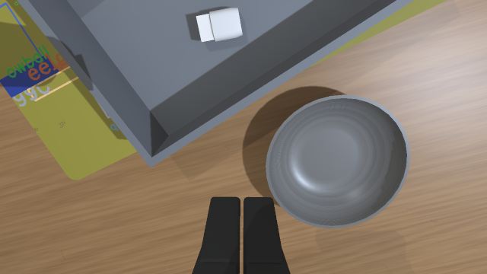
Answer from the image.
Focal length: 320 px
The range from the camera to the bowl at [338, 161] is 336 millimeters.
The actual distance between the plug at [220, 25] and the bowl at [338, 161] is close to 183 millimeters.
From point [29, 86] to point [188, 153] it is 172 millimeters.
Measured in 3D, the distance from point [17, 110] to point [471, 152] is 477 millimeters.
